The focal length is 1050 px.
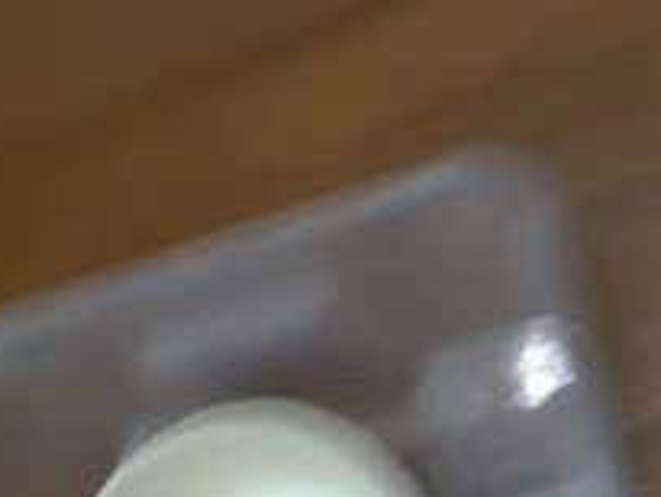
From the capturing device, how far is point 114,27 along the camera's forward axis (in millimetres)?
582

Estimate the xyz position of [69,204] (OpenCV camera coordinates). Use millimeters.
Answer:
(-162, -27, 636)

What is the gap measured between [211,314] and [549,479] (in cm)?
15.6

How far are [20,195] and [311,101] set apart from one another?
20.9 cm

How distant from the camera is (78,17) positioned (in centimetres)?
57.2

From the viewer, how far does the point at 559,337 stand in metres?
0.465

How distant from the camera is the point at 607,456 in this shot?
441mm

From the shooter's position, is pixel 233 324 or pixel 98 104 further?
pixel 98 104

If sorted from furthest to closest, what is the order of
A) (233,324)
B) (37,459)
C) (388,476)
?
(37,459) > (233,324) > (388,476)

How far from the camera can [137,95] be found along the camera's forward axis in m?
0.641

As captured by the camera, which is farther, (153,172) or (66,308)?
(153,172)

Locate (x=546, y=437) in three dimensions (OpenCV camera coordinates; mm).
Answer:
(90, 79, 451)

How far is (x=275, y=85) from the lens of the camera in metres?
0.598

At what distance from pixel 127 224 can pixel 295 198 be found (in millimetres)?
112

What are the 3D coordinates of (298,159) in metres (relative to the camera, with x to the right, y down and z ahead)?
(-0.019, -0.049, 0.570)

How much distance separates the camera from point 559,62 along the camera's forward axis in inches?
20.51

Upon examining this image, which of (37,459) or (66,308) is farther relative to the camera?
(37,459)

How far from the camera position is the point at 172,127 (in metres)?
0.623

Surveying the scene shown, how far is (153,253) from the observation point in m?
0.590

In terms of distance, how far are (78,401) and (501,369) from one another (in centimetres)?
19.5

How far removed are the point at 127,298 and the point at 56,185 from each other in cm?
25.2

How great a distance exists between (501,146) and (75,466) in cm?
26.0

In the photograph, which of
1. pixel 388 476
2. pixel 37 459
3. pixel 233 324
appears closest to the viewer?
pixel 388 476
